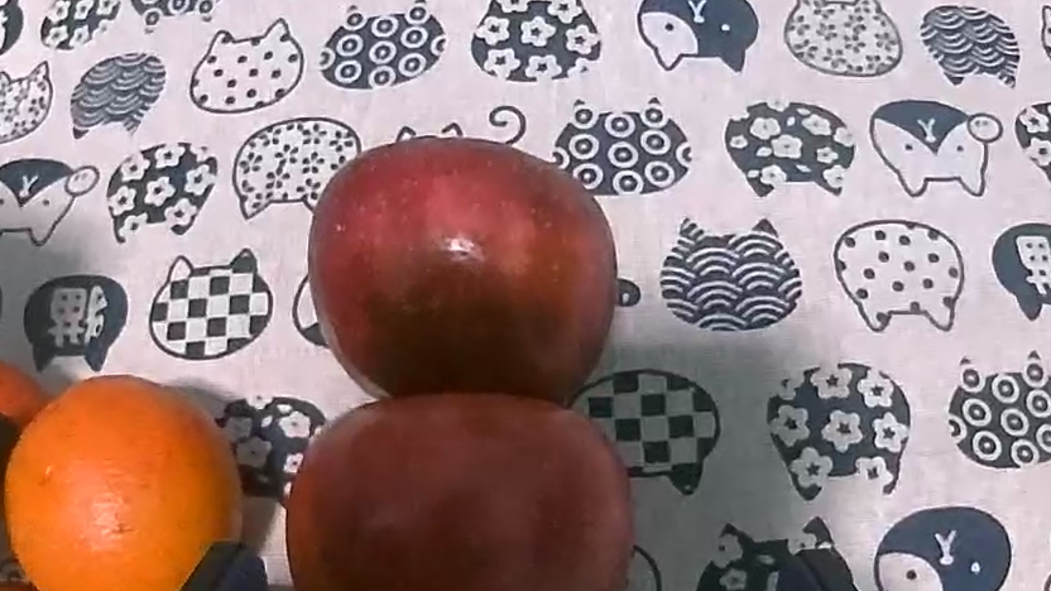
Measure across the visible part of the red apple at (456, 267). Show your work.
Physical span ≈ 6.7 cm
Endpoints: (308, 263), (616, 273)
Span in pixels = √((616 - 308)² + (273 - 263)²) = 308 px
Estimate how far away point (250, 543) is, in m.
0.201
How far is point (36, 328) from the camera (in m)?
0.222
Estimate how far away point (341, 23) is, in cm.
24.8
